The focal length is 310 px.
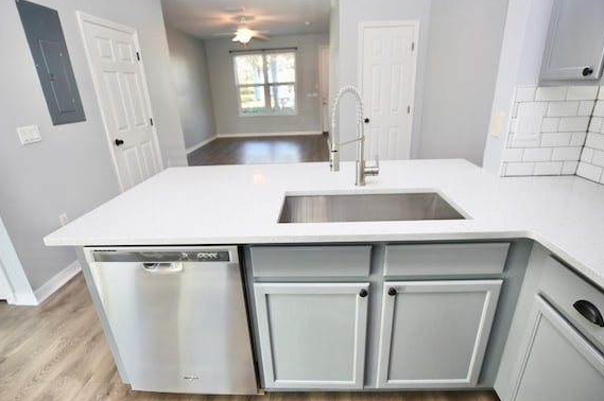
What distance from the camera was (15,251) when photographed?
6.91ft

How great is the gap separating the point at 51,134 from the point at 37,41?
0.65 meters

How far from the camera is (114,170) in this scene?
305cm

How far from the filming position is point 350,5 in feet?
11.7

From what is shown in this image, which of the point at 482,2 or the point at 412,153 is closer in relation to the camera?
the point at 482,2

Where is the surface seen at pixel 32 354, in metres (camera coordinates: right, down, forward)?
(-1.57, 0.90, 1.80)

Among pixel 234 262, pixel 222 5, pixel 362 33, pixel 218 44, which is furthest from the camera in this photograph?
pixel 218 44

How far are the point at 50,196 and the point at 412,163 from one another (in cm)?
262

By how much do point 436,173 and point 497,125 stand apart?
1.21ft

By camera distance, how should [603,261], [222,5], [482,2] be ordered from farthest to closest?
[222,5] > [482,2] > [603,261]

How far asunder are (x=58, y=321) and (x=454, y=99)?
4.06 metres

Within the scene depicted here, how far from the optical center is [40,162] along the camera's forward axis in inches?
90.0

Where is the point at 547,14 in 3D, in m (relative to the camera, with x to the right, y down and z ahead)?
(1.05, -0.80, 1.33)

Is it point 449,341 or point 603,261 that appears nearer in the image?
point 603,261

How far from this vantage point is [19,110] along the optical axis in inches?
83.9

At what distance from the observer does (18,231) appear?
83.8 inches

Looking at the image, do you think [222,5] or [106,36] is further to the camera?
[222,5]

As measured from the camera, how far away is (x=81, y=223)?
1214 millimetres

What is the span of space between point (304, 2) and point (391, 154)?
2872 mm

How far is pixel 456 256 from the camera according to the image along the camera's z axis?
1085 millimetres

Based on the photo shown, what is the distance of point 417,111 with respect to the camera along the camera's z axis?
13.0 feet

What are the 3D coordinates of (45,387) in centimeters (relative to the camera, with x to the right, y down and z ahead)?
(-132, 96, 158)

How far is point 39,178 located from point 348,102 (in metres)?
3.20
